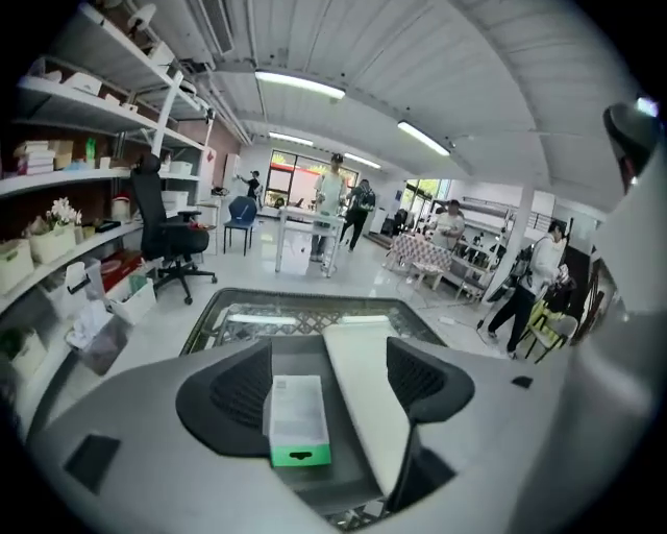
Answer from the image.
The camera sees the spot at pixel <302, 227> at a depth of 2.11 m.
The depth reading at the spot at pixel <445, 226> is 2.49 m.
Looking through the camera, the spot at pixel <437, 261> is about 2.23 m away.
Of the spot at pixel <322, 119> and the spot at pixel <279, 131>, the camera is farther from the spot at pixel <279, 131>.
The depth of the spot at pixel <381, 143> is 3.35 m.
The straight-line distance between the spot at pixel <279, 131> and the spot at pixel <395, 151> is 3.37 m.
